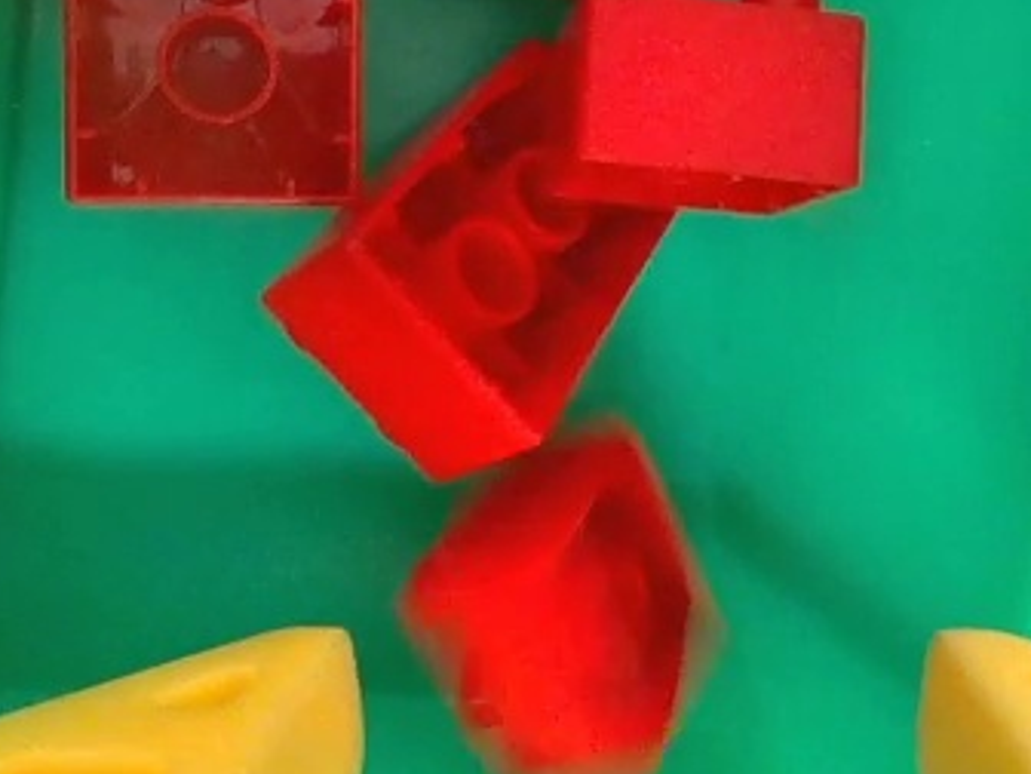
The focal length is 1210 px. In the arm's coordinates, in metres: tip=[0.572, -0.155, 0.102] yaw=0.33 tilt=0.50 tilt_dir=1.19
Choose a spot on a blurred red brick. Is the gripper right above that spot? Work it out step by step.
Blurred red brick: at (556, 625)
Spot straight below the gripper: (525, 542)
Offset right in the picture ≈ 0.003 m
Offset up in the picture ≈ -0.009 m
Picture right, in the arm's axes = (cos(yaw), sin(yaw)) = (cos(0.33), sin(0.33)) = (0.946, 0.324)
Picture up, in the arm's axes = (-sin(yaw), cos(yaw)) = (-0.324, 0.946)
Move = offset right × picture right + offset up × picture up = 0.003 × (0.946, 0.324) + (-0.009) × (-0.324, 0.946) = (0.006, -0.008) m
New position = tip + move = (0.572, -0.155) + (0.006, -0.008) = (0.578, -0.163) m
Distance to move = √(0.006² + (-0.008)²) = 0.010 m
Lined up (within 0.02 m)? 0.010 < 0.02, so yes
